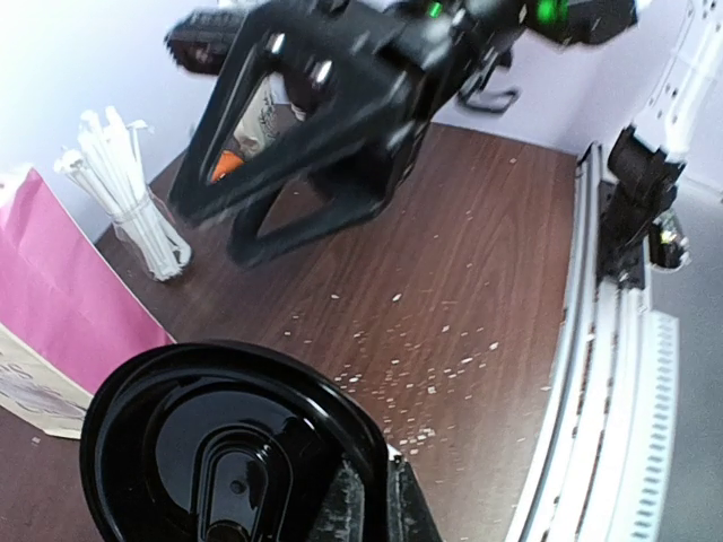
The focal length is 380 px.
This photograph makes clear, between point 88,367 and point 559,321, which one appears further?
point 559,321

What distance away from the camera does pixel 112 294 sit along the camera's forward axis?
0.886ft

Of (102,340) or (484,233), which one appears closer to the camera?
(102,340)

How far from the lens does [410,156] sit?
162 millimetres

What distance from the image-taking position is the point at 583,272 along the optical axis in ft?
1.340

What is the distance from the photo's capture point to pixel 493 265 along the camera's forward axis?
0.428 m

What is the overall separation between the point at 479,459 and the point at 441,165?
1.350 feet

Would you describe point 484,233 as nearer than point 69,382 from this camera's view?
No

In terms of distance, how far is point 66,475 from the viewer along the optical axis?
11.94 inches

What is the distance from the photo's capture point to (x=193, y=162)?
0.107 meters

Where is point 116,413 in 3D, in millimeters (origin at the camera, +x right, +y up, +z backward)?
(-66, -34, -80)

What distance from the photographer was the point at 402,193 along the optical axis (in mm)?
513

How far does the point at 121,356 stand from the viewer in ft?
0.882

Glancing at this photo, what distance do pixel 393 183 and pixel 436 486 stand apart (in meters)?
0.258

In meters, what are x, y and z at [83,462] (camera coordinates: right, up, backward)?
(-0.079, -0.049, -0.075)

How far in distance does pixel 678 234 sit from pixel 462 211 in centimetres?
32.8

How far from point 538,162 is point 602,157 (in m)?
0.127

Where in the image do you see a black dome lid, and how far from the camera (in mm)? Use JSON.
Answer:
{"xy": [215, 452], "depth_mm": 93}
